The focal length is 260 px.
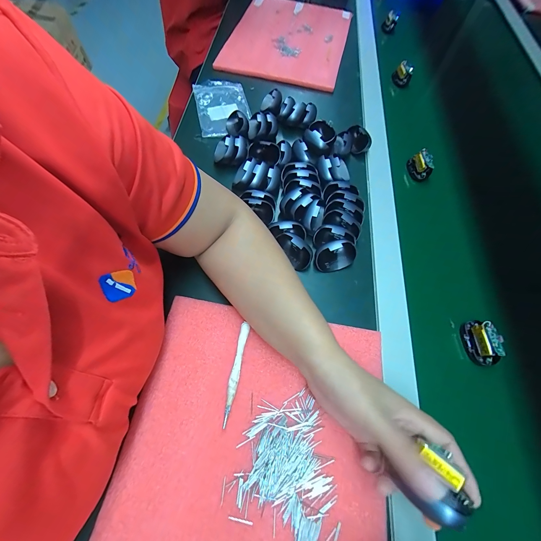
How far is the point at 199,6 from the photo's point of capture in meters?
0.72

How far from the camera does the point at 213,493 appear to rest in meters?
0.24

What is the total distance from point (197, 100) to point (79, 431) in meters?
0.56

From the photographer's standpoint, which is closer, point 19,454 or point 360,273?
point 19,454

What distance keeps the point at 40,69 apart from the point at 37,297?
0.405 feet

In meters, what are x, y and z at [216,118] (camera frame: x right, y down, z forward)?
(-0.105, -0.294, 0.500)

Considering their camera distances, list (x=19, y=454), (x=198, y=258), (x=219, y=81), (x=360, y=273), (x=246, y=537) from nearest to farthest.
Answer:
(x=19, y=454), (x=246, y=537), (x=198, y=258), (x=360, y=273), (x=219, y=81)

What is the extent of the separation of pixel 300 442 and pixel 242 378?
0.284 feet

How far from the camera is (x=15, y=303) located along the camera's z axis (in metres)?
0.14

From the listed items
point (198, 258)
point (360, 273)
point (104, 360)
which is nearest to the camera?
point (104, 360)

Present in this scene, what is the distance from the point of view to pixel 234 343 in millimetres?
305

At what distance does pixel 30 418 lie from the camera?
15.9 centimetres

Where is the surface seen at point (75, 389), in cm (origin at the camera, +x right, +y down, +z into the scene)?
(-13.7, 8.4, 18.1)

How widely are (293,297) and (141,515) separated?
0.806 ft

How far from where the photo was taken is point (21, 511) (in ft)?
0.47

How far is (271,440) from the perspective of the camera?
0.26 m

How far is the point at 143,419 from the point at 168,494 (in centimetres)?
7.1

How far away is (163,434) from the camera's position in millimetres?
264

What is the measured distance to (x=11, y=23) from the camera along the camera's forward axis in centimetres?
13.4

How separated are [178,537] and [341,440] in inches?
6.80

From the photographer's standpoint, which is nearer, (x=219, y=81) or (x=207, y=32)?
(x=219, y=81)

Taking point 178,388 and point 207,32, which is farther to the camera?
point 207,32

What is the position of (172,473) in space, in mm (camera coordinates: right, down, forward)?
(-95, 197, 250)
